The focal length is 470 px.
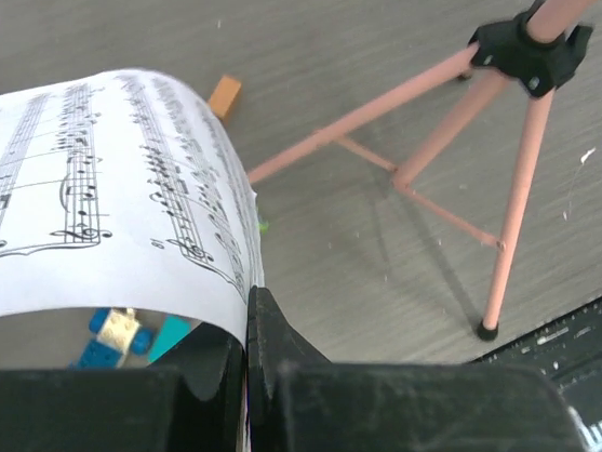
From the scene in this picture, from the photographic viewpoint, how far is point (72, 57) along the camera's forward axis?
1.804ft

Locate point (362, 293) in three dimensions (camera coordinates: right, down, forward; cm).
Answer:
(6.7, 7.5, 52.3)

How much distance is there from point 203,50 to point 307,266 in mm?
298

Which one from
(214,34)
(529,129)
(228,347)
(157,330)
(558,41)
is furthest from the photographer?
(214,34)

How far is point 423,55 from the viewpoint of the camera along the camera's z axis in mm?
615

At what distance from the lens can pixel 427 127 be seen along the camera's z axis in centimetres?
58.8

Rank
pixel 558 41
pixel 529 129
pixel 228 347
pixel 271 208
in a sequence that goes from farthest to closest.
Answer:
pixel 271 208
pixel 529 129
pixel 558 41
pixel 228 347

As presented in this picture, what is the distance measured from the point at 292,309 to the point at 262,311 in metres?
0.402

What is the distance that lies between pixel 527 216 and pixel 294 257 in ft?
0.925

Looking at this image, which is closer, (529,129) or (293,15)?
(529,129)

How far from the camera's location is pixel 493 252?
21.92 inches

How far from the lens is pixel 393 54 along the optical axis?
2.003ft

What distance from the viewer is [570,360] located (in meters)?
0.535

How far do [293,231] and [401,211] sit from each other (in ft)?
0.423

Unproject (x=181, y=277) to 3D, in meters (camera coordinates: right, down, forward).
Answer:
(-0.025, 0.011, 0.094)

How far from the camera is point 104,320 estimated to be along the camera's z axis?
45.4 cm

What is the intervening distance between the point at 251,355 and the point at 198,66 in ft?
1.780

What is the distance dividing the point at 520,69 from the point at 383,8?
0.379m

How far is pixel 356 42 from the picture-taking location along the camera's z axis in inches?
23.92

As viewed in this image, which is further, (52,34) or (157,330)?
(52,34)

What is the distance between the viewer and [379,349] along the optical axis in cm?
51.0

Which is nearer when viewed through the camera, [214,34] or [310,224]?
[310,224]

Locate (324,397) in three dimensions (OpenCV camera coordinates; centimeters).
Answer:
(0.2, 1.2, 3.3)
